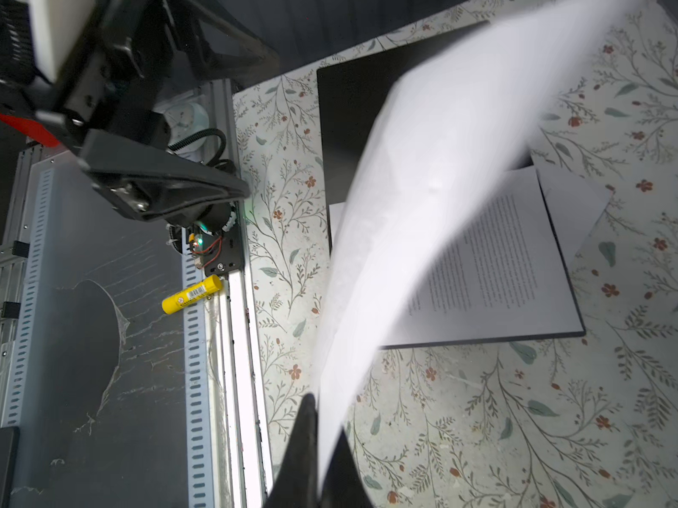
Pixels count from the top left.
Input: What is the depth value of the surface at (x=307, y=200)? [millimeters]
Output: 480
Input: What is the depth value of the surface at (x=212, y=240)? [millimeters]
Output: 482
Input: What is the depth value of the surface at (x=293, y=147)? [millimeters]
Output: 512
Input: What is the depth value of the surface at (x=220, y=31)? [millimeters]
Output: 180
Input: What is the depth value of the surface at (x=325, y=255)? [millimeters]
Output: 450
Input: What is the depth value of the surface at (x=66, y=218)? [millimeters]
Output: 571
